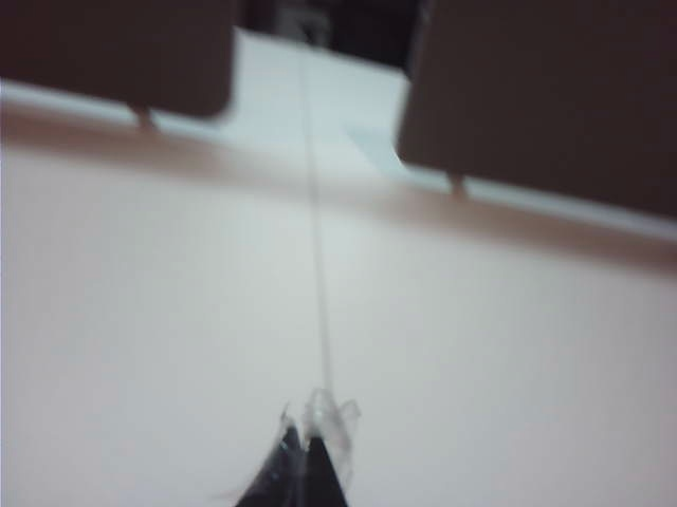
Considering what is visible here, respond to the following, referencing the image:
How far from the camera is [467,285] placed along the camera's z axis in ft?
1.48

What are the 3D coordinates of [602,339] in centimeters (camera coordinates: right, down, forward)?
(22.8, 7.6, 43.2)

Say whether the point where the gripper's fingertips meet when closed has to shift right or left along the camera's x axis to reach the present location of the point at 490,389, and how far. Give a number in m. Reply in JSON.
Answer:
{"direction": "right", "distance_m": 0.111}

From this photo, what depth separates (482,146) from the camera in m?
0.61

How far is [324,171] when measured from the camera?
0.60m

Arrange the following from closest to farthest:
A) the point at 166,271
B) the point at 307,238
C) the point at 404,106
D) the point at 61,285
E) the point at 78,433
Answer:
the point at 78,433 → the point at 61,285 → the point at 166,271 → the point at 307,238 → the point at 404,106

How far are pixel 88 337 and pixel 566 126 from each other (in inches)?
22.43

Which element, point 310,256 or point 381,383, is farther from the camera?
point 310,256

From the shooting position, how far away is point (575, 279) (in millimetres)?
519

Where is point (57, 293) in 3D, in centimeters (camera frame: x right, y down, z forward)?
(-19.2, 2.5, 31.9)

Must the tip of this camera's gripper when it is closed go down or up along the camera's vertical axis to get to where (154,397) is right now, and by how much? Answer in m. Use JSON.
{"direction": "down", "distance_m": 0.042}

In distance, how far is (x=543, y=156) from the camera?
620 millimetres

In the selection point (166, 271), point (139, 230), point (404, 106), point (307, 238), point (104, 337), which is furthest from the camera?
point (404, 106)

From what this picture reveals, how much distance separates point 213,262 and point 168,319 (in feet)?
0.24

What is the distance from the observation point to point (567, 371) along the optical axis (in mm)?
381

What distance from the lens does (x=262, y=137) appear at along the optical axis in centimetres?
63.8

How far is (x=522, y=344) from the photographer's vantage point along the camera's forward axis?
39.6 cm

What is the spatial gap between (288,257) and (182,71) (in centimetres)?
26.1

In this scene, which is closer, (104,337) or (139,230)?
(104,337)

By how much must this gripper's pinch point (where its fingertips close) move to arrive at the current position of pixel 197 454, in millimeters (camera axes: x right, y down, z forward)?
(-68, 65, 154)

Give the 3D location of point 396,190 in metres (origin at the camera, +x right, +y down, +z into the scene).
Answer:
(0.061, -0.081, 0.602)

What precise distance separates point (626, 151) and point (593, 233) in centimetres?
11.3

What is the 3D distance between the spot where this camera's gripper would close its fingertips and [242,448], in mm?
181

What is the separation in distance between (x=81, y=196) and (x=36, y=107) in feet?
0.71

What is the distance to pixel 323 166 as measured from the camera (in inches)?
23.93

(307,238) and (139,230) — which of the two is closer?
(139,230)

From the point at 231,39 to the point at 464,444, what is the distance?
452 millimetres
